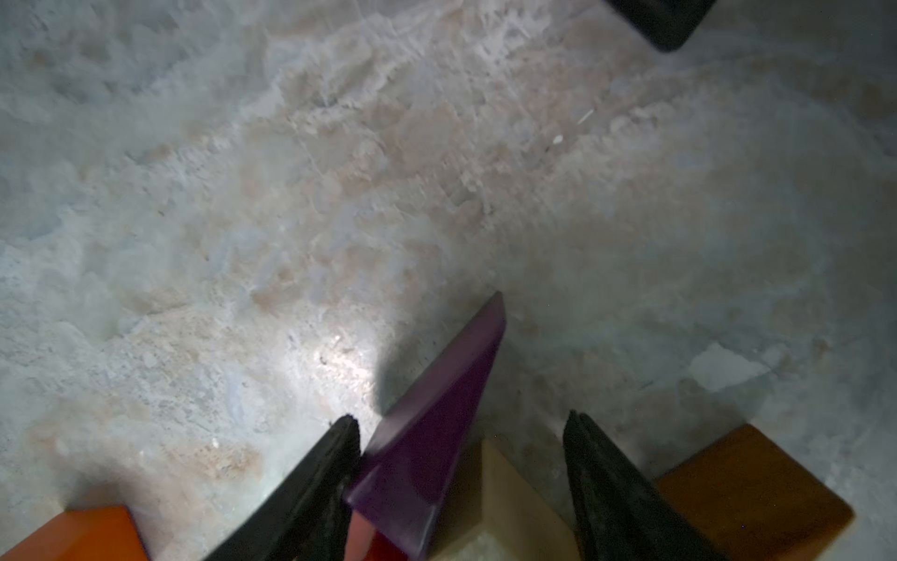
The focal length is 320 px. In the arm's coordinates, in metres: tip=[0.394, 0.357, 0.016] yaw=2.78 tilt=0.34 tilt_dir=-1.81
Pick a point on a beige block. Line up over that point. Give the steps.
Beige block: pixel (509, 499)
Spot straight below the gripper: (458, 457)
Gap right in the picture ≈ 0.015 m
Gap up in the picture ≈ -0.006 m
Picture right, in the arm's axes = (cos(yaw), sin(yaw)) = (cos(2.78), sin(2.78)) = (-0.935, 0.354)
Picture up, in the arm's axes = (-sin(yaw), cos(yaw)) = (-0.354, -0.935)
Move = gap right × picture right + gap up × picture up = 0.015 × (-0.935, 0.354) + (-0.006) × (-0.354, -0.935) = (-0.012, 0.011) m
Goal = tip + move = (0.394, 0.357) + (-0.012, 0.011) = (0.382, 0.368) m
Distance to move = √((-0.012)² + 0.011²) = 0.016 m
Lined up to begin with (within 0.02 m)? 0.016 < 0.02, so yes
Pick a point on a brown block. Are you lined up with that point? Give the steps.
Brown block: pixel (747, 485)
Spot straight below the gripper: (458, 457)
Gap right in the picture ≈ 0.079 m
Gap up in the picture ≈ 0.000 m
Picture right, in the arm's axes = (cos(yaw), sin(yaw)) = (cos(2.78), sin(2.78)) = (-0.935, 0.354)
Picture up, in the arm's axes = (-sin(yaw), cos(yaw)) = (-0.354, -0.935)
Move = gap right × picture right + gap up × picture up = 0.079 × (-0.935, 0.354) + 0.000 × (-0.354, -0.935) = (-0.074, 0.028) m
Goal = tip + move = (0.394, 0.357) + (-0.074, 0.028) = (0.320, 0.385) m
Distance to move = √((-0.074)² + 0.028²) = 0.079 m
Lined up (within 0.02 m)? 0.079 ≥ 0.02, so no
